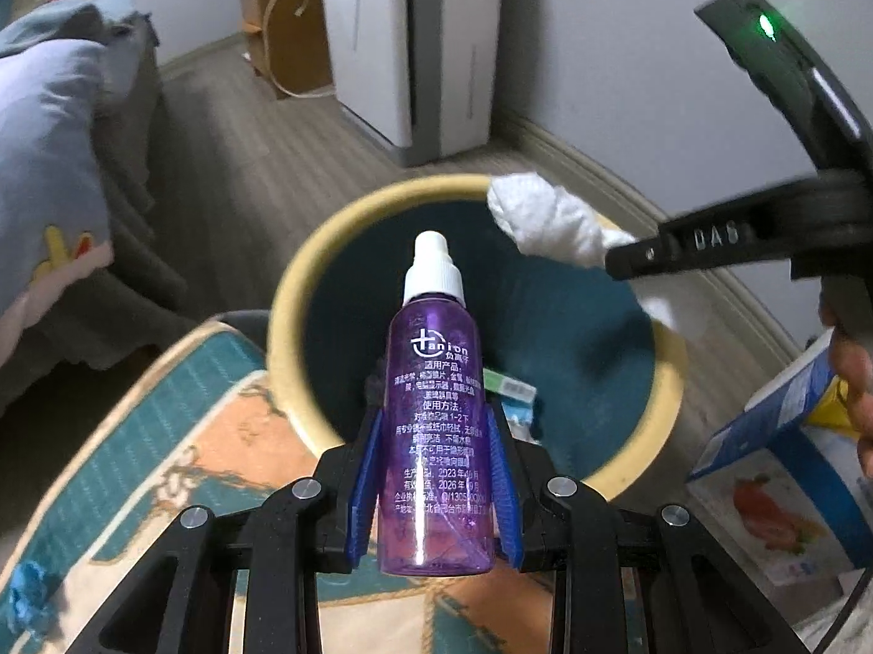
sensor-to-white appliance at [410, 30] distance	52.6 cm
the purple spray bottle at [436, 438] camera range	9.6 cm
the yellow bin at [293, 309] depth from viewpoint	22.2 cm
the purple spray bottle at [436, 438] aperture needed	3.0 cm
the tissue at [549, 214] z distance from camera	18.1 cm
distance between the purple spray bottle at [436, 438] and the tissue at [549, 214]	13.2 cm
the yellow bin at [293, 309]–the white appliance at [410, 30] distance	58.8 cm
